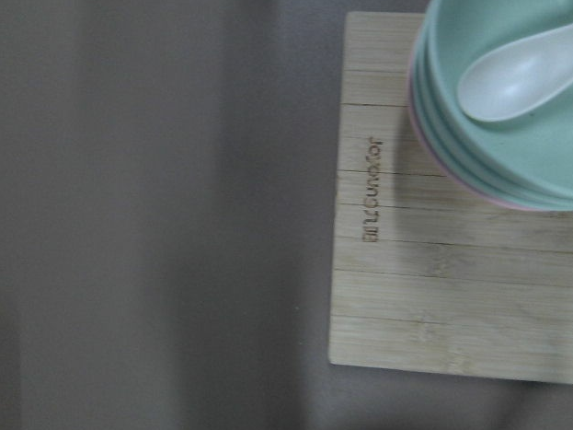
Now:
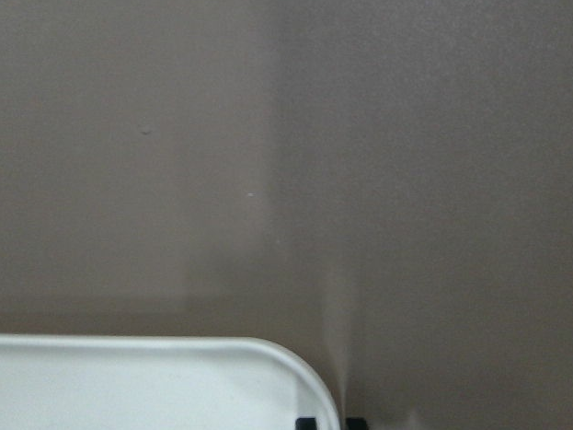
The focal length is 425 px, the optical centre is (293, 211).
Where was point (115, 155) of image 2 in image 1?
out of view
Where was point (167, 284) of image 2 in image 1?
out of view
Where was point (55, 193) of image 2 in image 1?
out of view
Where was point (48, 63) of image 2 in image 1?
out of view
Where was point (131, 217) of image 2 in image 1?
out of view
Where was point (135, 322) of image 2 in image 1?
out of view
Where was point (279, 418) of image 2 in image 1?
out of view
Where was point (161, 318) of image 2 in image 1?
out of view
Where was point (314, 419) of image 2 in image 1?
out of view
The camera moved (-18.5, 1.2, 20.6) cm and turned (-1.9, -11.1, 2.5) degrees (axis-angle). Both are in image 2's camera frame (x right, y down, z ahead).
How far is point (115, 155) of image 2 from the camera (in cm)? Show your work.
Match in image 1: out of view, so can't triangulate
Estimated depth: about 18.5 cm
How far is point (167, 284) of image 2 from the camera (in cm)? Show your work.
Match in image 1: out of view, so can't triangulate
Estimated depth: about 18.1 cm
